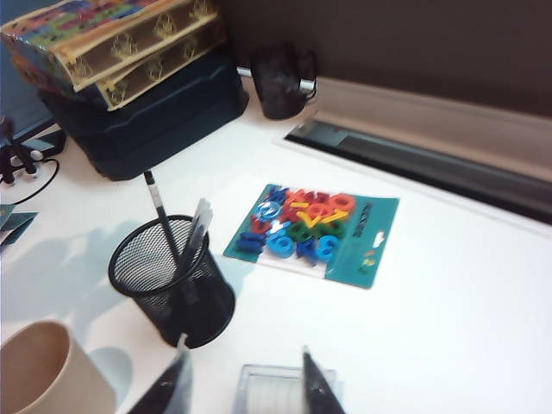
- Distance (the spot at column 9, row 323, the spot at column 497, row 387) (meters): 0.504
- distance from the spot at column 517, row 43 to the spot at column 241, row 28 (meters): 0.450
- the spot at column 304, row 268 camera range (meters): 0.420
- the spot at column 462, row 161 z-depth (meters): 0.490
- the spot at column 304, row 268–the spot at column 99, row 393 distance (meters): 0.219
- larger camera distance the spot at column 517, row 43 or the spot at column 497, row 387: spot at column 517, row 43
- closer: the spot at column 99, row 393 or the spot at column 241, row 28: spot at column 99, row 393
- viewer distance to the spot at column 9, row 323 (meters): 0.454
